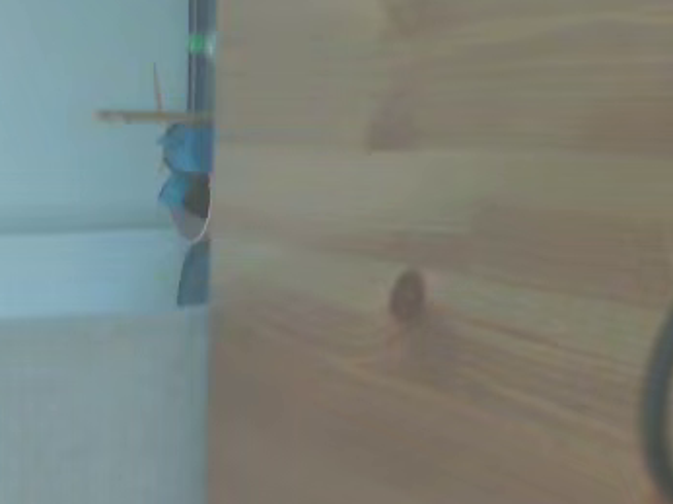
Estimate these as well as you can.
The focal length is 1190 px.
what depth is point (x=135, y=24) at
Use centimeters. Depth: 211.1 cm.
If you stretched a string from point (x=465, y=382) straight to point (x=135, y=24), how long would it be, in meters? 1.765 m
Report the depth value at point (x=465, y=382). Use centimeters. About 44.9 cm.
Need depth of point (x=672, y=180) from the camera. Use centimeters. About 36.0 cm.
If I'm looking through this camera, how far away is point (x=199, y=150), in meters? 1.993 m from the camera.
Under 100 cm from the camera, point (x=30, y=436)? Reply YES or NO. YES.
